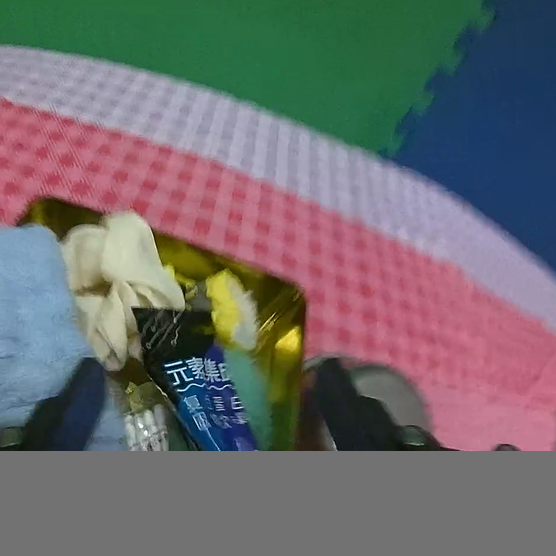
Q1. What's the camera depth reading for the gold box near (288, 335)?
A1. The gold box near (288, 335) sits 20.1 centimeters from the camera.

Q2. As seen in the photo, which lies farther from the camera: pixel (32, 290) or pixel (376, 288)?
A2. Depth comparison of pixel (32, 290) and pixel (376, 288): the farther is pixel (376, 288).

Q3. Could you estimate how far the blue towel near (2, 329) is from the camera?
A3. The picture puts the blue towel near (2, 329) at a depth of 9.6 centimeters.

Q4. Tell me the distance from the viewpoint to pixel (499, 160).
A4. Measured from the camera, pixel (499, 160) is 46.1 centimeters away.

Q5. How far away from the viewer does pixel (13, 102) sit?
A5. The z-distance from the camera to pixel (13, 102) is 28.6 centimeters.

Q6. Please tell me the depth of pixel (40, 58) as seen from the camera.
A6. Pixel (40, 58) appears at a camera distance of 35.2 centimeters.

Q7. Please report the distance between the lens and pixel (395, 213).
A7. Pixel (395, 213) lies at roughly 42.5 centimeters from the camera.

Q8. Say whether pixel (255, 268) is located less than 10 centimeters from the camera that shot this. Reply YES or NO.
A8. NO

